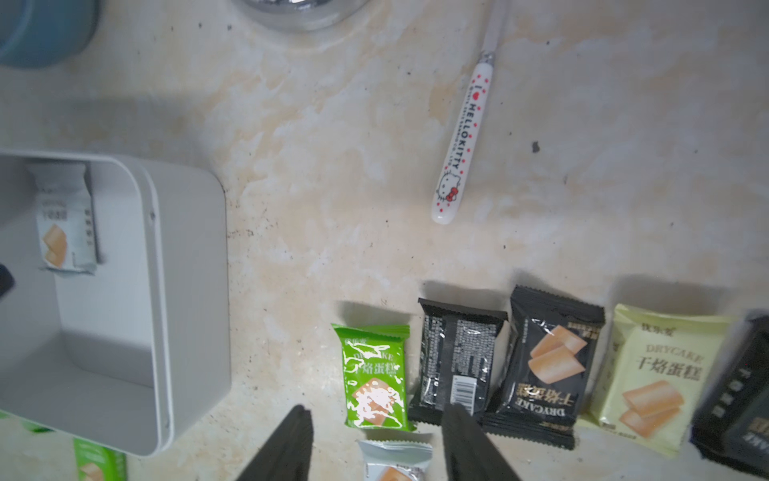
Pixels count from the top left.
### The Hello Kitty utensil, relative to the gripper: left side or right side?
right

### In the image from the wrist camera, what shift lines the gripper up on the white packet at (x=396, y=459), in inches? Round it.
0 to the right, 5 down

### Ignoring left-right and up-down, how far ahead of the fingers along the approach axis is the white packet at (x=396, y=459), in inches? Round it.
2

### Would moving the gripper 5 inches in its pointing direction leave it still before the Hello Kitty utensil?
No.

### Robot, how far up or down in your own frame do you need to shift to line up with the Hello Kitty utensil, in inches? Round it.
2 up

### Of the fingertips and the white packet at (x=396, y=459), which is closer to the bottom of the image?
The white packet at (x=396, y=459).

